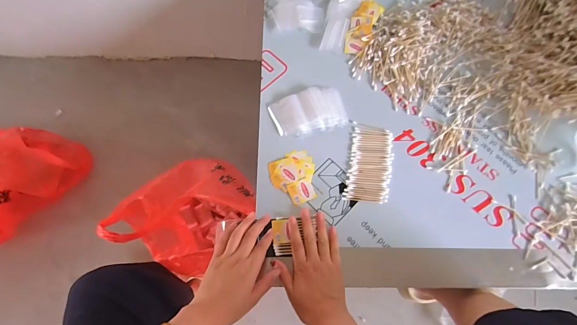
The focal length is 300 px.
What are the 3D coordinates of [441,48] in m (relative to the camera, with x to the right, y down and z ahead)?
(0.321, -0.240, 0.627)

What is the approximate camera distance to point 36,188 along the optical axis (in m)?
0.96

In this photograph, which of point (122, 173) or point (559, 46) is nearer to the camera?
point (559, 46)

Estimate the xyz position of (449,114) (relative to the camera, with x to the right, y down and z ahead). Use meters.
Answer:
(0.315, -0.094, 0.585)

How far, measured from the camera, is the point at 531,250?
50.5cm

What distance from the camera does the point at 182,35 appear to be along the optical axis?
1.12m

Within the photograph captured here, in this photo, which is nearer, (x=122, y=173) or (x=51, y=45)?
(x=122, y=173)

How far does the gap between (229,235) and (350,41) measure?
46.3 cm

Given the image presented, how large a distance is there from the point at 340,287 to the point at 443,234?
0.688 feet

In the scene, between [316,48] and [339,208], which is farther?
[316,48]

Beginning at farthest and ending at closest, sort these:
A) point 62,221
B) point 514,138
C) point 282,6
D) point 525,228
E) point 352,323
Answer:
point 62,221 > point 282,6 > point 514,138 > point 525,228 > point 352,323

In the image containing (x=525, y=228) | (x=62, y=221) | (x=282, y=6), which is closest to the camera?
(x=525, y=228)

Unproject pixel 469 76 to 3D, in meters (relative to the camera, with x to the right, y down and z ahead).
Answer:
(0.369, -0.176, 0.610)

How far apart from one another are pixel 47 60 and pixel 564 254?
1648 millimetres

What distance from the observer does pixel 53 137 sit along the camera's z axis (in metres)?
1.03

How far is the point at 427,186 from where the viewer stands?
539 millimetres

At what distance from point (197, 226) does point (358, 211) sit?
0.60m

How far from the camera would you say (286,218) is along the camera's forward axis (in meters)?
0.51

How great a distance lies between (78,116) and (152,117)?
28.8 cm

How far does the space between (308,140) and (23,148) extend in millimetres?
865

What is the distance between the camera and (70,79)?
1.15 meters

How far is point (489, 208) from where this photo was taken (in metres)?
0.53

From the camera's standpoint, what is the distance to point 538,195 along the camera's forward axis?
1.776 ft
